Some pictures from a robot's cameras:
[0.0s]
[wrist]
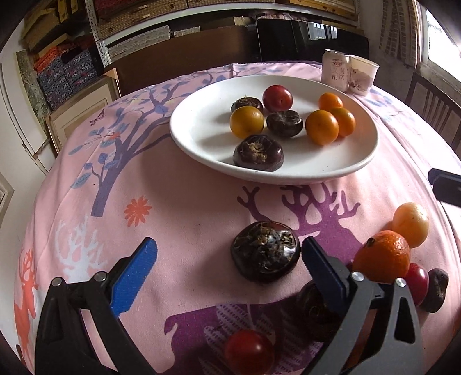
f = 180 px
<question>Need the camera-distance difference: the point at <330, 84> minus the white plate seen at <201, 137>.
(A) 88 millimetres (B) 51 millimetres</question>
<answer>A</answer>
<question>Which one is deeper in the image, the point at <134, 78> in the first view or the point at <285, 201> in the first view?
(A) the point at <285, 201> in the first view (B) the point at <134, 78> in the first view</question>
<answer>B</answer>
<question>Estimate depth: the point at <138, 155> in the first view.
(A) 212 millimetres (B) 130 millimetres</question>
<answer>A</answer>
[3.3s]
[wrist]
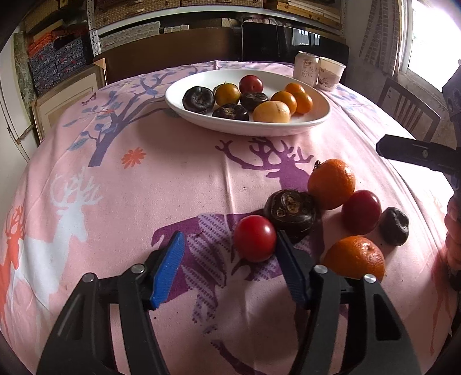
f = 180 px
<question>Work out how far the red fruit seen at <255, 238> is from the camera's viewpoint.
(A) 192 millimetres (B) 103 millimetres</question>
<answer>B</answer>
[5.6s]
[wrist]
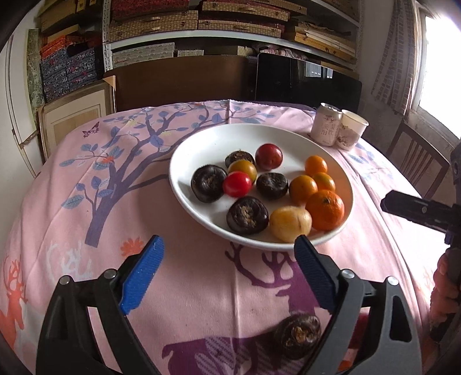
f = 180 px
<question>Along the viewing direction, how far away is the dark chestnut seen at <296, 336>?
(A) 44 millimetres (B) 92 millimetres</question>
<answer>B</answer>
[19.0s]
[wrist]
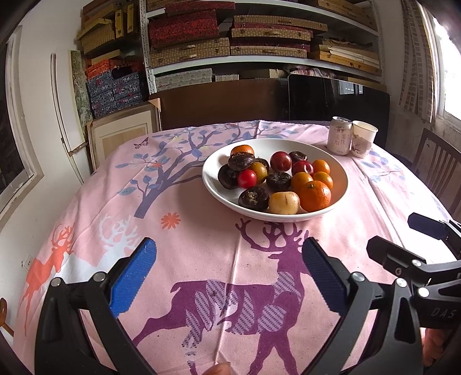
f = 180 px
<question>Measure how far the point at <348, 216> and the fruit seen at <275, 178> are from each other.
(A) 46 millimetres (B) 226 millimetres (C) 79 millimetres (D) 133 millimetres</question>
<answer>D</answer>
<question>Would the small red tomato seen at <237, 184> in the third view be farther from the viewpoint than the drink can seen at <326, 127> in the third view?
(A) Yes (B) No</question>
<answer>B</answer>
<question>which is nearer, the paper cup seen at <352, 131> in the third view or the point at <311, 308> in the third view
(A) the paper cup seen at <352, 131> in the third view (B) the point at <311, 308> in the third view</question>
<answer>B</answer>
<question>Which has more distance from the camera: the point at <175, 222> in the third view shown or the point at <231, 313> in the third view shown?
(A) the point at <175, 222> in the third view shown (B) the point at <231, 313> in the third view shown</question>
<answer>A</answer>
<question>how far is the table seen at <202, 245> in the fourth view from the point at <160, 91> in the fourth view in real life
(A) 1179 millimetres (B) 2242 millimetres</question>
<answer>A</answer>
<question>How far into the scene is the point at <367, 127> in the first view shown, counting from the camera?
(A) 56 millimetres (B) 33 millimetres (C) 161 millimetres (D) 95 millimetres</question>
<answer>C</answer>
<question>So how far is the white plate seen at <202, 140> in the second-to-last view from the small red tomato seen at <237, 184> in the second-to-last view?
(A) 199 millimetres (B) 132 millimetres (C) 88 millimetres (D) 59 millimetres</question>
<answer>B</answer>
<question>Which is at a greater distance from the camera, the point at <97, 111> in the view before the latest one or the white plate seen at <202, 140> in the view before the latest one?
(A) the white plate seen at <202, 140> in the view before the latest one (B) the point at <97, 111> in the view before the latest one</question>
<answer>B</answer>
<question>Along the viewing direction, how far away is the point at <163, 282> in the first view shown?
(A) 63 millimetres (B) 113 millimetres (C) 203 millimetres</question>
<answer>B</answer>
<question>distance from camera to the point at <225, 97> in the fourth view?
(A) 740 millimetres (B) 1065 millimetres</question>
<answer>B</answer>
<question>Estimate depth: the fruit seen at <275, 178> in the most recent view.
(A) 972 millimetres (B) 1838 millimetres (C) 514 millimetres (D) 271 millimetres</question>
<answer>D</answer>
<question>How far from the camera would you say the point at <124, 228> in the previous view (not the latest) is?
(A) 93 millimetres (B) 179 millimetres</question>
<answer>B</answer>
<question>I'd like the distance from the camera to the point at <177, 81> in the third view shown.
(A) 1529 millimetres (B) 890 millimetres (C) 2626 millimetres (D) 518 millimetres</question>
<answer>B</answer>
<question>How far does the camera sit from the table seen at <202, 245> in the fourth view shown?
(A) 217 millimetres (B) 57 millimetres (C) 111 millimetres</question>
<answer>A</answer>
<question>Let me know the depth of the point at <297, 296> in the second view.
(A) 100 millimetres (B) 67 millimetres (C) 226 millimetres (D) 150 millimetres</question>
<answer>B</answer>
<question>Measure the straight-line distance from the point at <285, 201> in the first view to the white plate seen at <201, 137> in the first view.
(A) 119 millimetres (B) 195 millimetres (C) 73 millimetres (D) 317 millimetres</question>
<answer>A</answer>
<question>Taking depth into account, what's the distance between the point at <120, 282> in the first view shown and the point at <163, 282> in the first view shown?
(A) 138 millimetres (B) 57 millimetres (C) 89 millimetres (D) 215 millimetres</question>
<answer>B</answer>
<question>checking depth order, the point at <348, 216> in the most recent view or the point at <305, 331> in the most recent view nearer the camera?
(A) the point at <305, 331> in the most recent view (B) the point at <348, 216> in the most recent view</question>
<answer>A</answer>
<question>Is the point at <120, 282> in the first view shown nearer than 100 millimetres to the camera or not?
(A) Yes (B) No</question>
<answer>A</answer>
